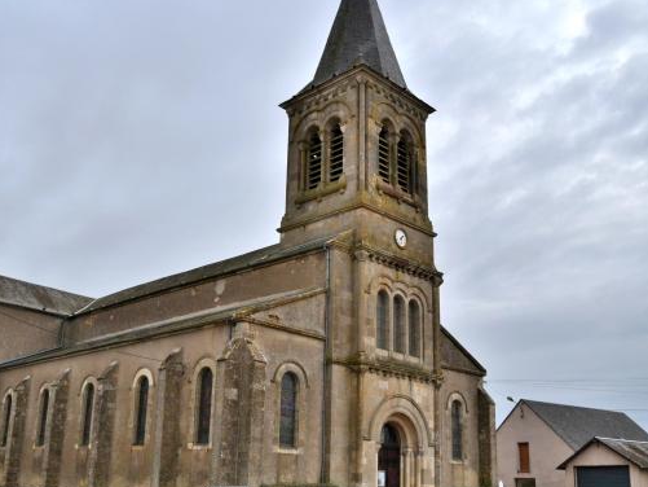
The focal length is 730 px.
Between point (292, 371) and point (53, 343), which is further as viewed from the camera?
point (53, 343)

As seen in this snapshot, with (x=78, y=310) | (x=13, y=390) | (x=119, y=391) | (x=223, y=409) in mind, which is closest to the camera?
(x=223, y=409)

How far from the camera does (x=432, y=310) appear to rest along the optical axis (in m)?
29.6

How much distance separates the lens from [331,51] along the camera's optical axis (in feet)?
106

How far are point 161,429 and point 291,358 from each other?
15.8 feet

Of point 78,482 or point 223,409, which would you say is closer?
point 223,409

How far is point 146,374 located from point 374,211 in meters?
10.5

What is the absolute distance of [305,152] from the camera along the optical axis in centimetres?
3151

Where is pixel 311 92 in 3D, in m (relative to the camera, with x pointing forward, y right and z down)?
(31.39, -0.56, -6.46)

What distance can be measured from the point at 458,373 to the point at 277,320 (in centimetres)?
1055

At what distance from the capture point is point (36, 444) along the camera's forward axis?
3104cm

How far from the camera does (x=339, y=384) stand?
25.1m

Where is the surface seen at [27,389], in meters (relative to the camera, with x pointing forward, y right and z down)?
(32.60, -13.44, 6.60)

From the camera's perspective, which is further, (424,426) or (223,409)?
(424,426)

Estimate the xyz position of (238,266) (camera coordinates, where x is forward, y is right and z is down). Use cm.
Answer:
(3029, -356, 94)

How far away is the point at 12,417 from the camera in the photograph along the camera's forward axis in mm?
32612

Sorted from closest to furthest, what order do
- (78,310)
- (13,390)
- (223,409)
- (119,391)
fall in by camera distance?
(223,409) < (119,391) < (13,390) < (78,310)

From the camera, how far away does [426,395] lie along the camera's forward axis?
91.5 ft

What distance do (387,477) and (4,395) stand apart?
19.3m

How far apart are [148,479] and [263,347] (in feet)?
19.8

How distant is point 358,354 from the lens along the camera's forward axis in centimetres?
2549

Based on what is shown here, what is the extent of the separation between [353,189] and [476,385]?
34.1ft

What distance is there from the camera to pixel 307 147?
31513mm
